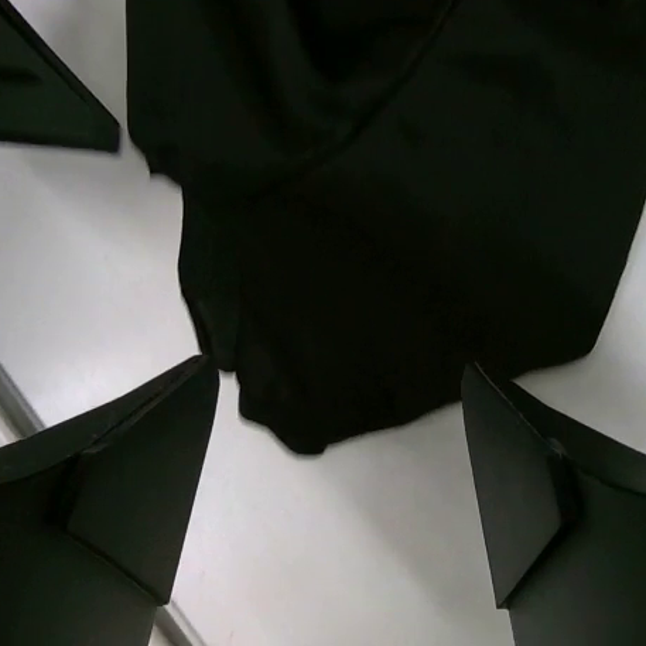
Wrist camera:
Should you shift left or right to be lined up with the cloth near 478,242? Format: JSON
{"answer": "right"}
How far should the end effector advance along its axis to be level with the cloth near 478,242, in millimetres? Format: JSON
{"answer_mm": 72}
